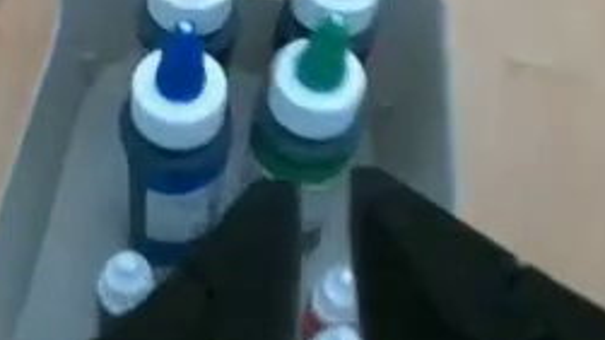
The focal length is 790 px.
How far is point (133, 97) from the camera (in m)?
0.221
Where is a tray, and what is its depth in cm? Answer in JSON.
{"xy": [27, 312], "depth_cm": 27.5}
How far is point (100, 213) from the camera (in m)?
0.300
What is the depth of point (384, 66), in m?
0.301
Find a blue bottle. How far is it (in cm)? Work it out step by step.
Position in the image: (177, 121)
Endpoints: (124, 144), (227, 144)
Size in pixels = 227 - 124 = 103 px
Physical size ≈ 3.0 cm
Distance = focal length * physical size / size in pixels = 790 * 3.0 / 103 = 23.0 cm
